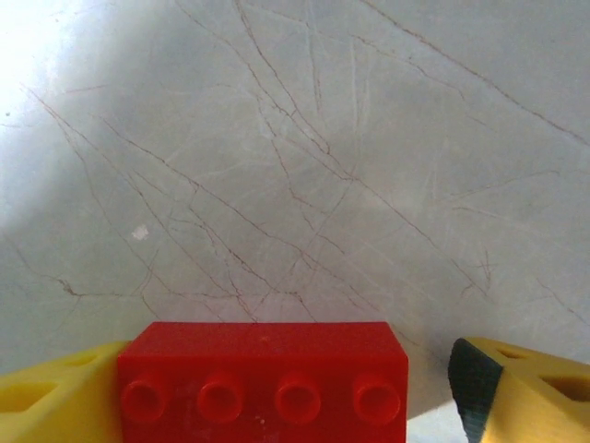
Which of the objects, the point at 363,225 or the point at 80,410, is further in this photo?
the point at 363,225

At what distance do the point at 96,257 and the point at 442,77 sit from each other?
0.10 m

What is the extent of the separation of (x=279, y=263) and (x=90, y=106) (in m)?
0.06

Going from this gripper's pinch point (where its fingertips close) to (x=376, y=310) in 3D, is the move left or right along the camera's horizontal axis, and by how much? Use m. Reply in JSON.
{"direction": "right", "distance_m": 0.021}

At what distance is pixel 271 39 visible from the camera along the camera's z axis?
0.09 meters

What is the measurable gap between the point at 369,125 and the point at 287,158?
22 millimetres

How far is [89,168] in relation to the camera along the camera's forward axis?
93mm

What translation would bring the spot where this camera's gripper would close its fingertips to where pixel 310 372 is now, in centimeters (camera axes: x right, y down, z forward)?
(0.3, -0.3, -1.5)

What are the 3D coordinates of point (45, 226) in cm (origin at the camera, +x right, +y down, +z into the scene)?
(-6.5, 0.1, 9.5)

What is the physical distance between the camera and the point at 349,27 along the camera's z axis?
0.285 feet

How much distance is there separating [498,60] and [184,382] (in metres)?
0.10

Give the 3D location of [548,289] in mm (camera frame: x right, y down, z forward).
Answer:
(67, 17, 93)

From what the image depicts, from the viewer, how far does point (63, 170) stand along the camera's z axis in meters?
0.09

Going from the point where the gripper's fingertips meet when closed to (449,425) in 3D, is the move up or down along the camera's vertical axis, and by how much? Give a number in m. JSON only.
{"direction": "down", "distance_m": 0.020}

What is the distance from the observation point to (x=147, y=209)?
0.09 metres

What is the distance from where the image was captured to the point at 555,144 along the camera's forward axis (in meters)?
0.09

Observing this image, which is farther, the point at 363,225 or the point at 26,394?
the point at 363,225

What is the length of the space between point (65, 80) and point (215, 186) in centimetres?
4.6

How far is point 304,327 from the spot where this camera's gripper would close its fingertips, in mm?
9

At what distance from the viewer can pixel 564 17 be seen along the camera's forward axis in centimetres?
8.5

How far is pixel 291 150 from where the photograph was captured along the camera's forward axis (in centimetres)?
9.1

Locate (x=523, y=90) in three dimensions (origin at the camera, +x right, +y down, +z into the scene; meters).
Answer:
(0.057, -0.032, 0.087)

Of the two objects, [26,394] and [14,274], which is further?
[14,274]

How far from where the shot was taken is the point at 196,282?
95 millimetres
